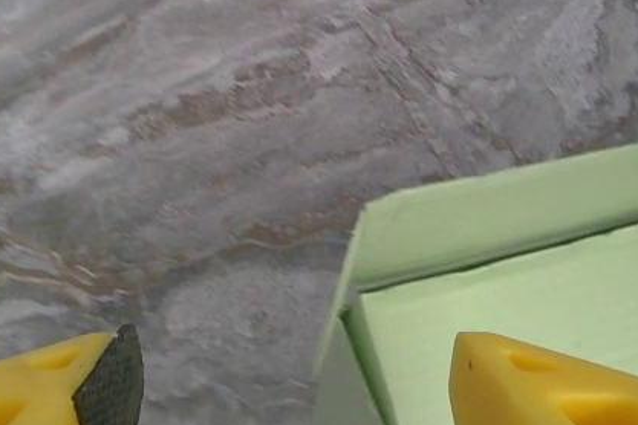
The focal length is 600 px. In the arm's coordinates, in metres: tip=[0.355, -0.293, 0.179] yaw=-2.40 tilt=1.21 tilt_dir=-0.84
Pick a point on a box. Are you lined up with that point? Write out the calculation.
Box: pixel (583, 277)
Spot straight below the gripper: below the picture
Gap right in the picture ~ 0.084 m
Gap up in the picture ~ 0.048 m
Picture right, in the arm's axes = (cos(yaw), sin(yaw)) = (cos(-2.40), sin(-2.40)) = (-0.737, -0.675)
Picture up, in the arm's axes = (-sin(yaw), cos(yaw)) = (0.675, -0.737)
Move = gap right * picture right + gap up * picture up = 0.084 * (-0.737, -0.675) + 0.048 * (0.675, -0.737) = (-0.030, -0.092) m
New position = tip + move = (0.355, -0.293) + (-0.030, -0.092) = (0.325, -0.385) m
Length of the move = sqrt((-0.030)**2 + (-0.092)**2) = 0.097 m
Lined up (within 0.02 m)? 0.097 >= 0.02, so no
